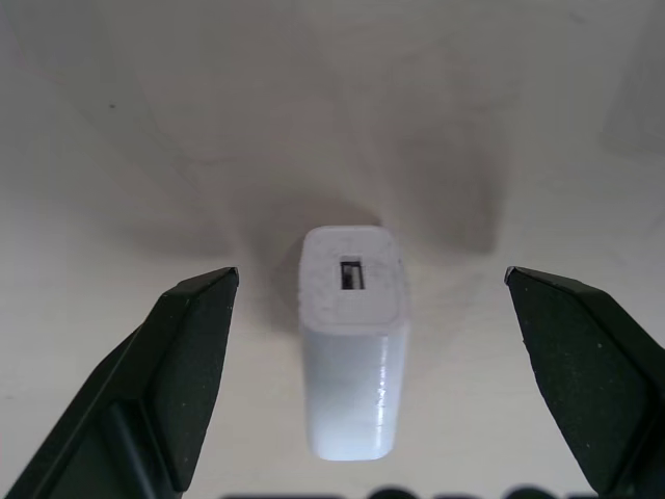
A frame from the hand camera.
Q: How much farther into the scene does point (217,231) lie than the white charger near (351,338)? [cm]
A: Around 2.5 cm deeper.
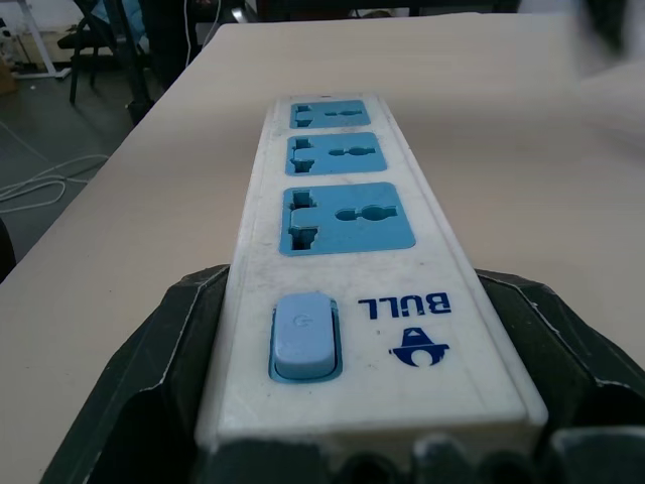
Q: How much farther into the scene does point (395,201) lie than point (197,299)? [cm]
A: Around 3.4 cm deeper.
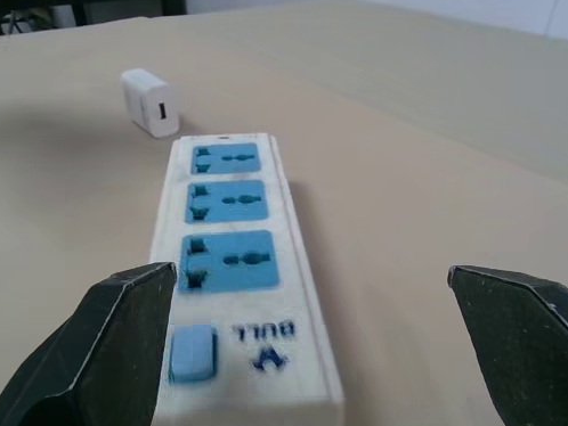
Q: How much farther into the scene does the charger near (152,103) lie than point (562,291)? [cm]
A: Around 24.1 cm deeper.
